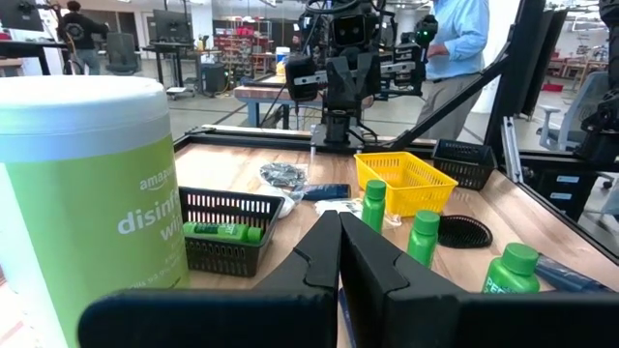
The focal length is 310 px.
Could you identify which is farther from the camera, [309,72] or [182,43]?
[182,43]

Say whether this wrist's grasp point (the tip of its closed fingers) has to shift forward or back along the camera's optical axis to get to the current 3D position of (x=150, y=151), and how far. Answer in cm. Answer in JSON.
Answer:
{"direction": "forward", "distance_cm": 9.3}

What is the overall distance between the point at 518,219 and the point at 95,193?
23.28 inches

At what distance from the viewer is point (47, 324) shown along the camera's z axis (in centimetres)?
20.0

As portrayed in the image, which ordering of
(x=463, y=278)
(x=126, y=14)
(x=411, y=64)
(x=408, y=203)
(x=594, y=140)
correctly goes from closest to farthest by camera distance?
(x=463, y=278) < (x=411, y=64) < (x=408, y=203) < (x=594, y=140) < (x=126, y=14)

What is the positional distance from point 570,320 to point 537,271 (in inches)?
17.47

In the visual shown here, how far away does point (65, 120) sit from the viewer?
0.167 metres

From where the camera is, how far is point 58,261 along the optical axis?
18.4 cm

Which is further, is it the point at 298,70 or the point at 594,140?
the point at 594,140

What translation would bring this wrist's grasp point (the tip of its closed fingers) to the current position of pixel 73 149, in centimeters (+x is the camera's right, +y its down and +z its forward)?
(-14.3, -3.5, 6.3)

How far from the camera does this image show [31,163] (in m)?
0.165

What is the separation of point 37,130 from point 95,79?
0.077 meters

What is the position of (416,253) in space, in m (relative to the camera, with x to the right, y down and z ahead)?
(0.105, 0.077, 0.314)

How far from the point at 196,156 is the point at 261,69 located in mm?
3669

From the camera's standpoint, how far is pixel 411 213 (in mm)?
509

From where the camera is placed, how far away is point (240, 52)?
4.076 metres

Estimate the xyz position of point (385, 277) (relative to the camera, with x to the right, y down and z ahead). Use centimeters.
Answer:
(1.5, 2.0, 6.3)

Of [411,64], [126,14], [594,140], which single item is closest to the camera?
[411,64]

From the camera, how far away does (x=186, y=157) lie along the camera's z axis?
2.400 feet

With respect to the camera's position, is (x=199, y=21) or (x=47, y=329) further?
(x=199, y=21)

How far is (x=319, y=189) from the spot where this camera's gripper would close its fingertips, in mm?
449

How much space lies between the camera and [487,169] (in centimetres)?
61.3

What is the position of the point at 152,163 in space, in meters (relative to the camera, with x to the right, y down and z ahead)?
(-0.105, -0.009, 0.205)

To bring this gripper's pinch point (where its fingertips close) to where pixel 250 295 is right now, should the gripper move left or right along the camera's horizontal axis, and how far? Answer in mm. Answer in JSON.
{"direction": "left", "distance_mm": 17}

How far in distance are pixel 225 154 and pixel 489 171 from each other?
58.3 cm

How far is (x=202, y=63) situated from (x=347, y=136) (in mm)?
3825

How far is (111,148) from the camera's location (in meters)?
0.186
